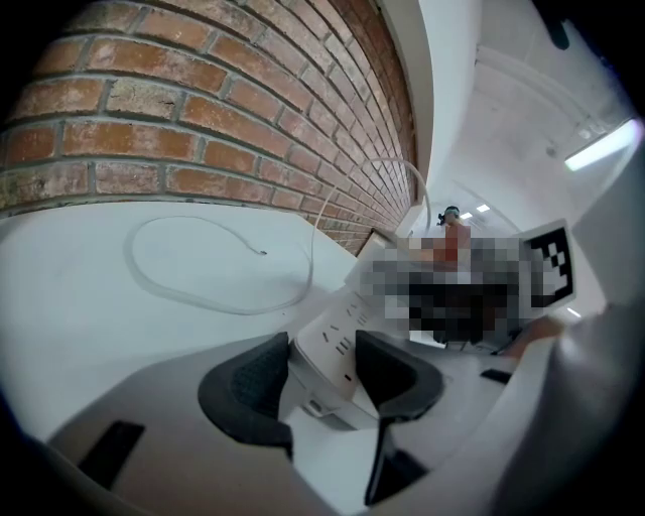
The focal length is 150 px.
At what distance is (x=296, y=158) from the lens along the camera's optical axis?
34.7cm

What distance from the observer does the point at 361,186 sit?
680 mm

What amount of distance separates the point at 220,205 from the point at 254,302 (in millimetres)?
258

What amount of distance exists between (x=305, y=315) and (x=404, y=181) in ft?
4.853

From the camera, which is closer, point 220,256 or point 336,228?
point 220,256

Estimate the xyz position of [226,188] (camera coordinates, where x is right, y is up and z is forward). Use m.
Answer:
(-0.199, 0.144, 0.268)

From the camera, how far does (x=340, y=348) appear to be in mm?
99

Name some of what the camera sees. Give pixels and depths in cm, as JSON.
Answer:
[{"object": "strip", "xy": [337, 338], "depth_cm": 10.4}]

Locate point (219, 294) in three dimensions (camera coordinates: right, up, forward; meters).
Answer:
(-0.096, -0.033, 0.123)

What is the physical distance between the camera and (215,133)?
7.30 inches

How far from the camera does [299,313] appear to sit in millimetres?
152

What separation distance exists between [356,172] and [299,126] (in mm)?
351

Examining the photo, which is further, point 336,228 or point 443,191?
point 443,191

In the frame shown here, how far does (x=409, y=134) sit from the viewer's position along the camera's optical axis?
0.690 meters

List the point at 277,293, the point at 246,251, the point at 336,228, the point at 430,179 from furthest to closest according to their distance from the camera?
1. the point at 430,179
2. the point at 336,228
3. the point at 246,251
4. the point at 277,293

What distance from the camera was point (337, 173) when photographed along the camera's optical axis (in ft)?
1.633

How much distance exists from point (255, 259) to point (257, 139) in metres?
0.252

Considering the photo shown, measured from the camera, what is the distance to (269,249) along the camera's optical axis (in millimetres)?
228
